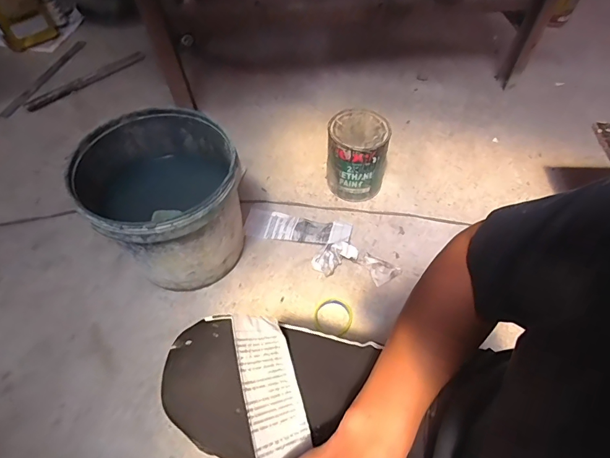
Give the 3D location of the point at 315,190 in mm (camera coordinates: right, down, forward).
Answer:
(36, -113, 1153)

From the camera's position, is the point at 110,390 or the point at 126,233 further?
the point at 110,390

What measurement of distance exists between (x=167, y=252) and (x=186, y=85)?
0.609 m

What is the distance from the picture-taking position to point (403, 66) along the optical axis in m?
1.403

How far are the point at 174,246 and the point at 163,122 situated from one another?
0.930ft

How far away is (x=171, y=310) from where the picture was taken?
3.134 ft

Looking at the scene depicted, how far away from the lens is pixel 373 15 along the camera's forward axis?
1.171 metres

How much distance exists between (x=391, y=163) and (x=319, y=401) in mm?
907

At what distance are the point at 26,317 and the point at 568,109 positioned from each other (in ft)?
5.895

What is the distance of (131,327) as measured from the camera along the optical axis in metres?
0.938

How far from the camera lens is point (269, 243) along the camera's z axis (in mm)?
1046

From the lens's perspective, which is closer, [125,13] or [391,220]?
[391,220]

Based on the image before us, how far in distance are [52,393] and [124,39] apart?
1321 millimetres

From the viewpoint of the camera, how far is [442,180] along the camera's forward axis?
3.794 ft

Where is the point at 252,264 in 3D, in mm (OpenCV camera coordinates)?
(-128, 87, 1023)

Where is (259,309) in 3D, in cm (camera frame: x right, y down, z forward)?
(-10.0, 18.4, 94.1)

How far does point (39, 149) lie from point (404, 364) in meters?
1.240

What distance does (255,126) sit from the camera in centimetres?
129.2

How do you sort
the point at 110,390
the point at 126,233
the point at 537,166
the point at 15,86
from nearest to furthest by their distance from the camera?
1. the point at 126,233
2. the point at 110,390
3. the point at 537,166
4. the point at 15,86

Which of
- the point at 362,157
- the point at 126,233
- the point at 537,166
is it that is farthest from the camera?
the point at 537,166

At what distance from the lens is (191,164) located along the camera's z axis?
95.8 centimetres

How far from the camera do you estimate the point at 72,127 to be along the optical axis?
4.412ft

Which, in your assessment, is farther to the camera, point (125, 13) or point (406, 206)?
point (125, 13)
